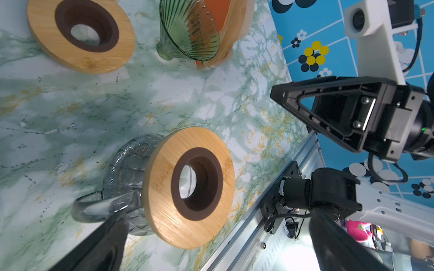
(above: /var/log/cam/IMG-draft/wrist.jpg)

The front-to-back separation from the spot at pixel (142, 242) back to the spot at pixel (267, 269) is 15.8 centimetres.
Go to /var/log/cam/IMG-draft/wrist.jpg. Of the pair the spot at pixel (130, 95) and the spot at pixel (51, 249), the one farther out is the spot at pixel (130, 95).
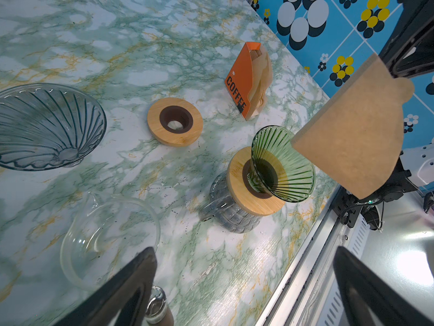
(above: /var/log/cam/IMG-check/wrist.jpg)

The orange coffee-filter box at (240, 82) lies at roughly 42.0 centimetres from the camera.
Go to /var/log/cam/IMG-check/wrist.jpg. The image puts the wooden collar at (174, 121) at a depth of 38.5 centimetres.
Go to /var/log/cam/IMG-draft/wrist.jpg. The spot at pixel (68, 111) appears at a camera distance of 20.2 centimetres.
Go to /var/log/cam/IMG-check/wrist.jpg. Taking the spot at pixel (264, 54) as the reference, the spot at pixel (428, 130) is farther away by 10.3 centimetres.
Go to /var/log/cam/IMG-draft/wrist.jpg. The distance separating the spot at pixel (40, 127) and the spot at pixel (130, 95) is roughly 9.6 centimetres.
